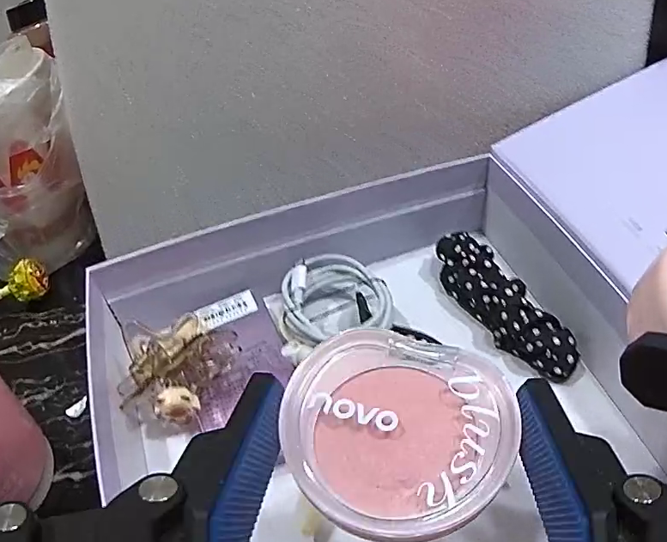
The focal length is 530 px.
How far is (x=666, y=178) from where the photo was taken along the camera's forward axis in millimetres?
217

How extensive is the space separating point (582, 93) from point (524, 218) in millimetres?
92

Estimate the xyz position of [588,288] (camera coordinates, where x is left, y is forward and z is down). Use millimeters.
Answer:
(-116, 220, 9)

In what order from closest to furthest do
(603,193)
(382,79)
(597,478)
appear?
(597,478), (603,193), (382,79)

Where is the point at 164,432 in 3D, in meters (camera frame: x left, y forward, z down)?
(0.081, 0.233, 0.076)

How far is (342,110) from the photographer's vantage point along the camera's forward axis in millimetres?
266

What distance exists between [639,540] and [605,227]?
7.21 inches

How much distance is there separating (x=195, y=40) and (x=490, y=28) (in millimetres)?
151

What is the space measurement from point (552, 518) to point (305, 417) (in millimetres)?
58

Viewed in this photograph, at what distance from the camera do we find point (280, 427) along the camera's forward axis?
0.12 meters

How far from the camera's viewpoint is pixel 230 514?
82 millimetres

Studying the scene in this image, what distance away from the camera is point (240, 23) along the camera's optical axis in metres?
0.23

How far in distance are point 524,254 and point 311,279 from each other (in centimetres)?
11.3

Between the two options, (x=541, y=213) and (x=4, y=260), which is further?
(x=4, y=260)

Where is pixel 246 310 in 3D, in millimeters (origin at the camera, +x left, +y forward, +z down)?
(43, 260, 20)

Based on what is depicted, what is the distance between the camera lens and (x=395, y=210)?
0.904 ft

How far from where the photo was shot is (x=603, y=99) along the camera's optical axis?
0.26 metres

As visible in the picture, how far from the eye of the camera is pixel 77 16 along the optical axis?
0.731 ft

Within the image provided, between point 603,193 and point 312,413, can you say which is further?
point 603,193

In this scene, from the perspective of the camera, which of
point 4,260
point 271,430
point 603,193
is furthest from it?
point 4,260

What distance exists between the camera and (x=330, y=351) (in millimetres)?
126

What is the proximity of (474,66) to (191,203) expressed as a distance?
0.17m

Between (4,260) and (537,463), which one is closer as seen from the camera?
(537,463)
